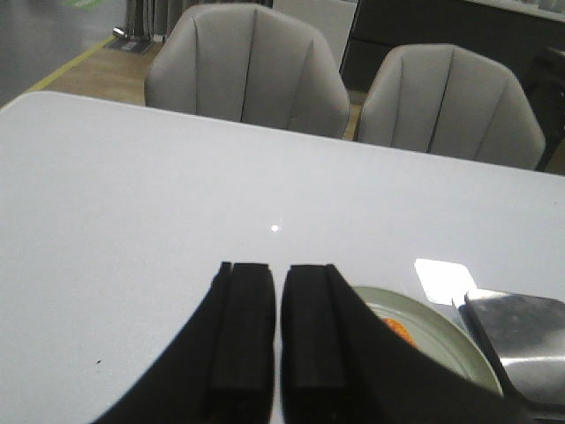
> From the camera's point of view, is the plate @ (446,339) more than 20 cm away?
yes
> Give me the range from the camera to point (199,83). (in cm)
106.6
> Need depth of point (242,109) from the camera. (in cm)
114.2
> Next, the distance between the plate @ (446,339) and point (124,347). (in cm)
31.8
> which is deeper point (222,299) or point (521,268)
point (521,268)
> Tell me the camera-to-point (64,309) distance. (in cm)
41.5
